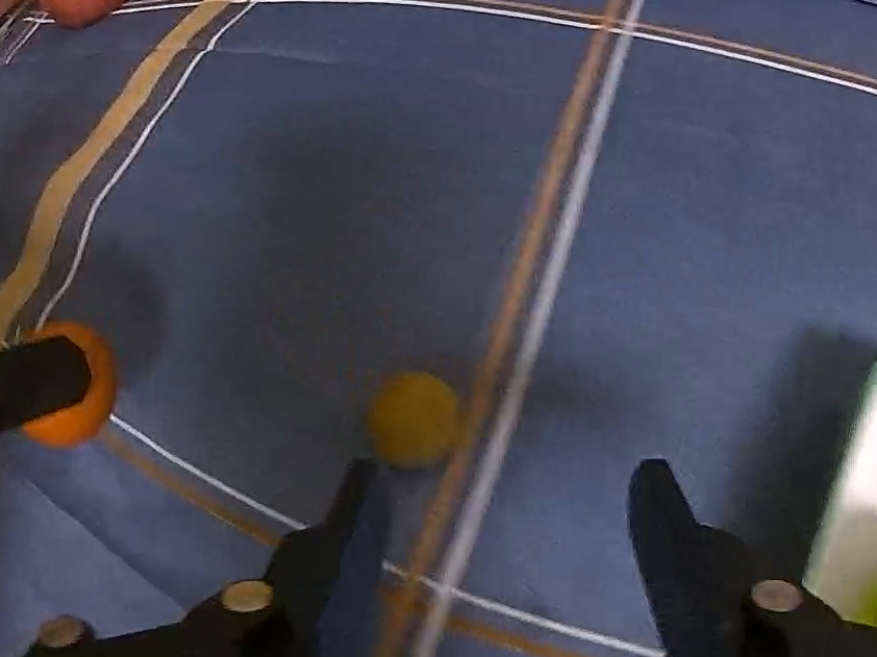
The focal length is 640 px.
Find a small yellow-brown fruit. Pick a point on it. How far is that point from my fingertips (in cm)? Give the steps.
Where the fingertips would meet: pixel (508, 485), depth ≈ 12.9 cm
Small yellow-brown fruit: pixel (414, 420), depth ≈ 17.0 cm
Ahead = object depth − fingertip depth = 17.0 − 12.9 = 4.1 cm
Right of the fingertips ≈ -2.5 cm
Down from the fingertips ≈ -0.7 cm
Straight-line distance = √(ahead² + right² + down²) = √(4.1² + (-2.5)² + (-0.7)²) = 4.9 cm
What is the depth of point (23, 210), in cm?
25.4
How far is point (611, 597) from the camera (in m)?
0.158
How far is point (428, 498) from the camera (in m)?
0.176
